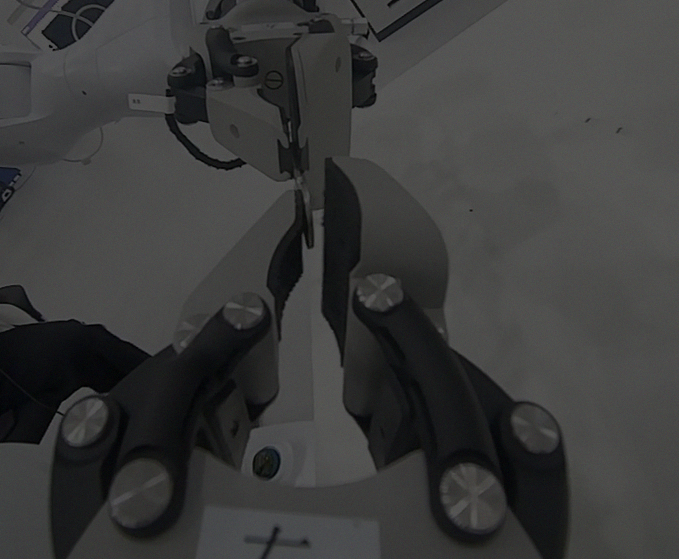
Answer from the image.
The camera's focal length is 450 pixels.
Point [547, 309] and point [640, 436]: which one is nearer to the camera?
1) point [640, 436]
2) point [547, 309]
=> 1) point [640, 436]
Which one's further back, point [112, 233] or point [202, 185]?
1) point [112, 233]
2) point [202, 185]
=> 1) point [112, 233]
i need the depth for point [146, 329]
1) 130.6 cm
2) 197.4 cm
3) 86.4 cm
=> 2) 197.4 cm
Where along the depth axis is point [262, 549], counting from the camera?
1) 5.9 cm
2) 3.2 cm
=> 1) 5.9 cm
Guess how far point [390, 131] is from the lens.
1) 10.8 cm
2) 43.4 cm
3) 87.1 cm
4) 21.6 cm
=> 2) 43.4 cm
